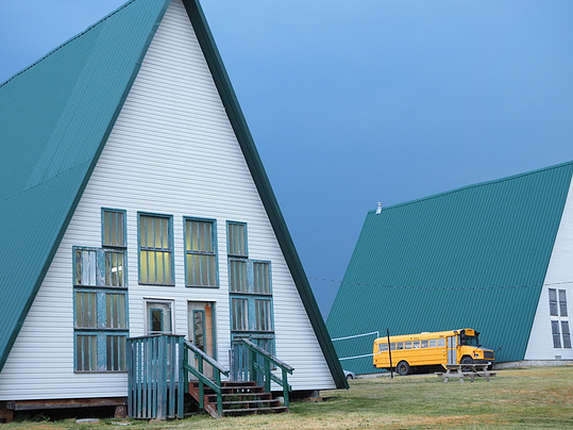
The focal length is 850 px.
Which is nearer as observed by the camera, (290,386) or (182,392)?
(182,392)

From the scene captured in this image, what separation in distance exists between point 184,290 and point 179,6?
8.49m

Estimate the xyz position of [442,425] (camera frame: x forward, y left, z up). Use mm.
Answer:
(16349, -3015, -4050)

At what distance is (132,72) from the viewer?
75.6 ft

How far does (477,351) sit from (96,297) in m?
23.4

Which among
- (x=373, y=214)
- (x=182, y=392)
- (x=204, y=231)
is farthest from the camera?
(x=373, y=214)

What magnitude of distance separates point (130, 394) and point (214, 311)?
145 inches

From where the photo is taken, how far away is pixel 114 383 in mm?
21835

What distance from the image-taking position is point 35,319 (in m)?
20.9

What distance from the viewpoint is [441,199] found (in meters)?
53.1

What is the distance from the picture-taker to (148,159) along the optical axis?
23.8m

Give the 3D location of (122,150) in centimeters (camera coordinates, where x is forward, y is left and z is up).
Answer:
(2338, 451, 177)

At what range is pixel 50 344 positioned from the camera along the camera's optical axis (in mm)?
21014

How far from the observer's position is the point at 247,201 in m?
25.6

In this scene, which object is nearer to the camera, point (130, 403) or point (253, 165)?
point (130, 403)

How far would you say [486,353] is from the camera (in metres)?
40.7

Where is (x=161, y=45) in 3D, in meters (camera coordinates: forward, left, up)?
(24.84, 3.68, 4.97)

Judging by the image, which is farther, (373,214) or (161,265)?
(373,214)

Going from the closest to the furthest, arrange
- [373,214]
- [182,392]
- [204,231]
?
1. [182,392]
2. [204,231]
3. [373,214]

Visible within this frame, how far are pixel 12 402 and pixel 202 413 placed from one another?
15.0ft

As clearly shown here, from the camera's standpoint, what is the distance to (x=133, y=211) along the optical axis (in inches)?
917

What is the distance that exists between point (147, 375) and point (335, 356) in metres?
6.95

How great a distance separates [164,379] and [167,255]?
433 cm
